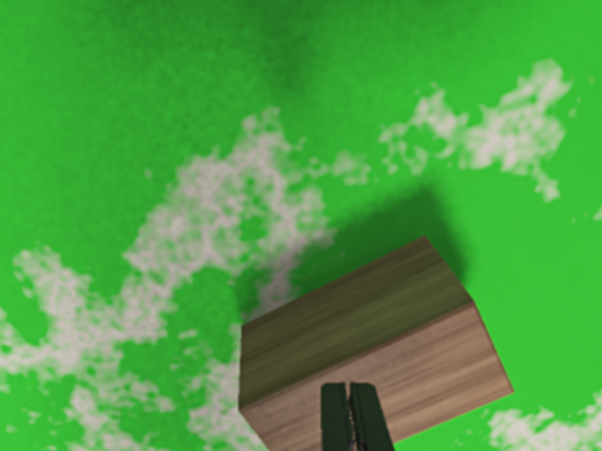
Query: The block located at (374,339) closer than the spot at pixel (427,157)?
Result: yes
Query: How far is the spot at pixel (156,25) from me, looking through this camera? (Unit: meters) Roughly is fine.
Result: 0.16 meters.
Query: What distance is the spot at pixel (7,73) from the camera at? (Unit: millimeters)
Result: Maybe 163 millimeters.
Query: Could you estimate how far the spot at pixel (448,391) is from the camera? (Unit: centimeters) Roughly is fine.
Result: The camera is 16 centimeters from the spot at pixel (448,391).
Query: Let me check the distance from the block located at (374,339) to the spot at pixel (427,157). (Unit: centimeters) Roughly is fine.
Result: The distance is about 7 centimeters.
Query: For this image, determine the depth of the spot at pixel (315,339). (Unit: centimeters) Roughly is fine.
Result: 17 centimeters or so.
